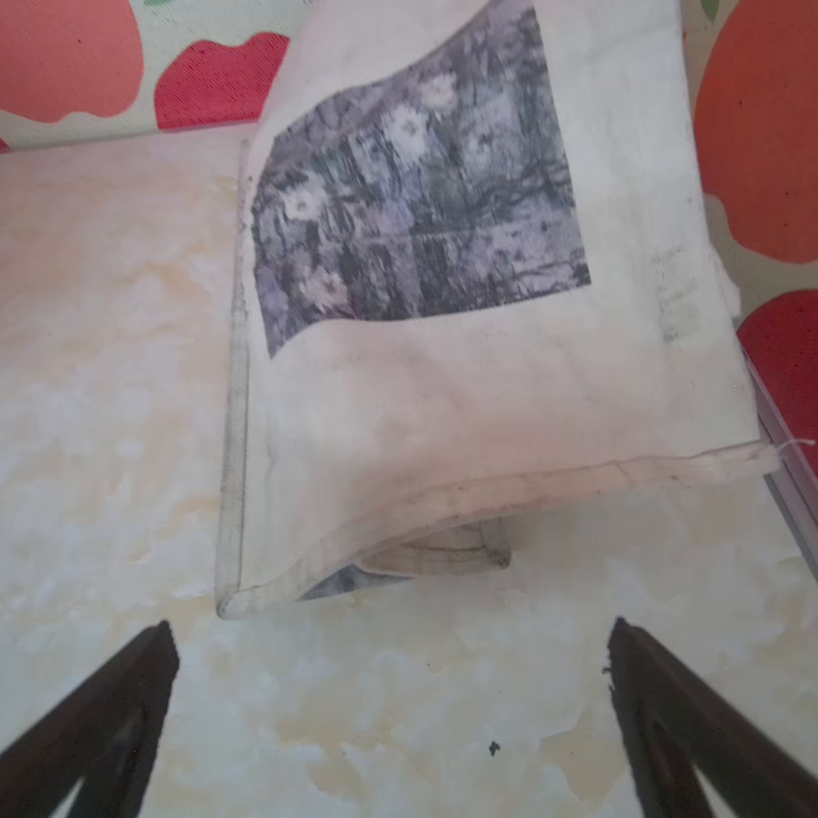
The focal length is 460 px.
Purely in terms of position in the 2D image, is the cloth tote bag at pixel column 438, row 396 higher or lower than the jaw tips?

higher

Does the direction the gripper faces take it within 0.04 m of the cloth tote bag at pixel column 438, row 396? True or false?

true

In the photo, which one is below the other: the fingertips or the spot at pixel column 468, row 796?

the spot at pixel column 468, row 796

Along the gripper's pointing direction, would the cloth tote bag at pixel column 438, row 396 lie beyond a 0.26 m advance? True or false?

false

